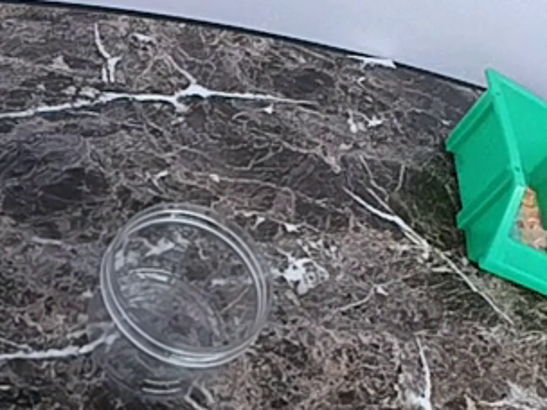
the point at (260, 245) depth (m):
0.396
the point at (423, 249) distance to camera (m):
0.463
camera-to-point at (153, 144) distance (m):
0.411
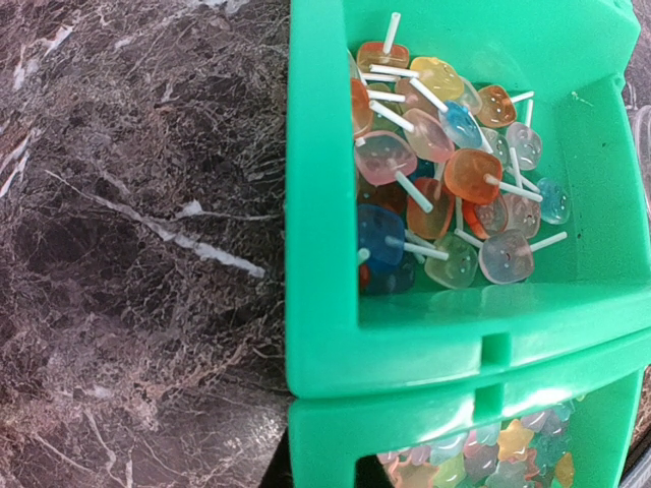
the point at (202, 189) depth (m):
0.143
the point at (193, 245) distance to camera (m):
0.143
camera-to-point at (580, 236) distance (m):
0.147
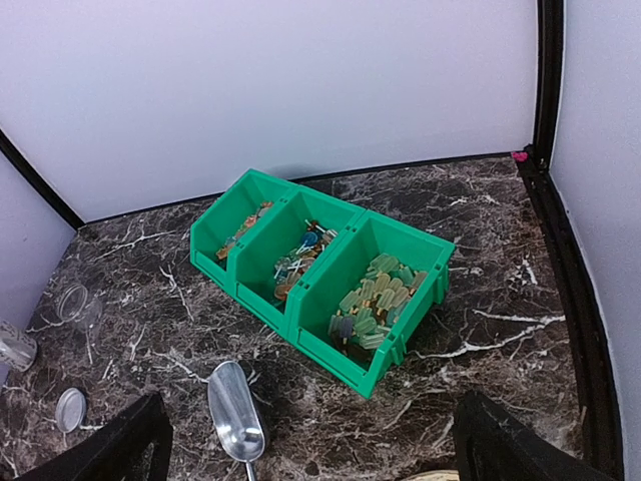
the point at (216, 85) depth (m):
0.524
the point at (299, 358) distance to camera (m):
0.408
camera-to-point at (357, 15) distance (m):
0.405
